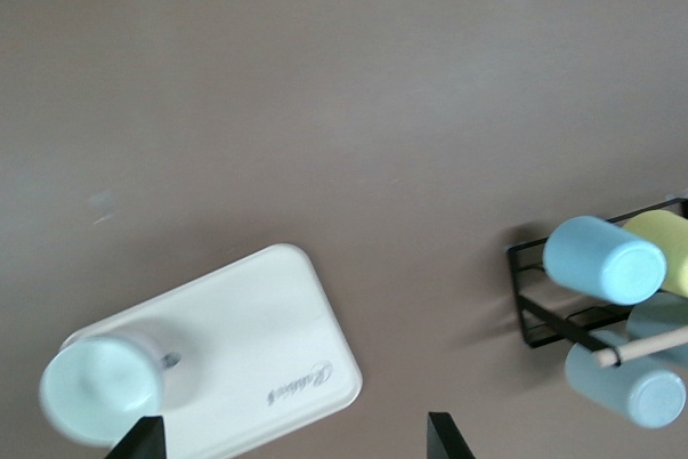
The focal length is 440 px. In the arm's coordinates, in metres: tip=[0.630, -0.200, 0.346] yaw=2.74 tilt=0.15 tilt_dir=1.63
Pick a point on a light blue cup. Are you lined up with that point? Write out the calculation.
Light blue cup: at (592, 256)
Where the gripper would land: (296, 242)
Error right in the image ≈ 0.268 m
Error up in the image ≈ 0.004 m
Image right, in the arm's axes = (cos(yaw), sin(yaw)) = (cos(2.74), sin(2.74)) = (-0.920, 0.391)
Image up, in the arm's axes = (-sin(yaw), cos(yaw)) = (-0.391, -0.920)
Move = error right * image right + error up * image up = 0.268 * (-0.920, 0.391) + 0.004 * (-0.391, -0.920) = (-0.248, 0.101) m
Target = tip + move = (0.630, -0.200) + (-0.248, 0.101) = (0.382, -0.099) m
Length of the move = sqrt((-0.248)^2 + 0.101^2) = 0.268 m
Lined up (within 0.02 m)? 0.268 >= 0.02, so no
